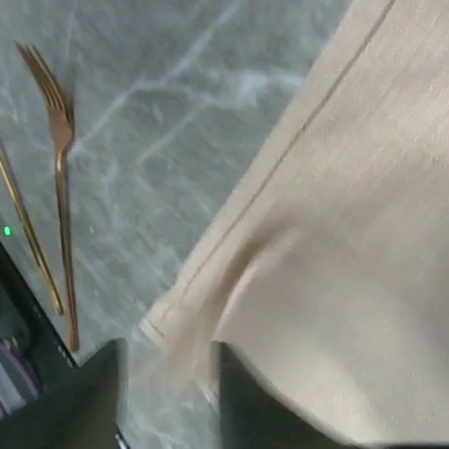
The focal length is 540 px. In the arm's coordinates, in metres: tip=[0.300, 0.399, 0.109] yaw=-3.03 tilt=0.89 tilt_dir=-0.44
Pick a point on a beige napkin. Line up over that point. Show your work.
Beige napkin: pixel (402, 263)
Where the gripper would land: (340, 266)
Error right in the picture: about 0.023 m
Error up in the picture: about 0.008 m
Picture right, in the arm's axes = (cos(yaw), sin(yaw)) = (cos(-3.03), sin(-3.03)) = (-0.994, -0.111)
Picture up, in the arm's axes = (-sin(yaw), cos(yaw)) = (0.111, -0.994)
Move = error right * picture right + error up * picture up = 0.023 * (-0.994, -0.111) + 0.008 * (0.111, -0.994) = (-0.022, -0.011) m
New position = tip + move = (0.300, 0.399) + (-0.022, -0.011) = (0.278, 0.388) m
Distance to move = sqrt((-0.022)^2 + (-0.011)^2) = 0.025 m
Lined up already (within 0.02 m)? 0.025 >= 0.02, so no
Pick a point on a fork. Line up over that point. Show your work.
Fork: pixel (61, 125)
Where the gripper would land: (340, 266)
Error right in the picture: about -0.183 m
Error up in the picture: about 0.032 m
Picture right, in the arm's axes = (cos(yaw), sin(yaw)) = (cos(-3.03), sin(-3.03)) = (-0.994, -0.111)
Picture up, in the arm's axes = (-sin(yaw), cos(yaw)) = (0.111, -0.994)
Move = error right * picture right + error up * picture up = -0.183 * (-0.994, -0.111) + 0.032 * (0.111, -0.994) = (0.185, -0.011) m
New position = tip + move = (0.300, 0.399) + (0.185, -0.011) = (0.485, 0.388) m
Distance to move = sqrt(0.185^2 + (-0.011)^2) = 0.185 m
Lined up already (within 0.02 m)? 0.185 >= 0.02, so no
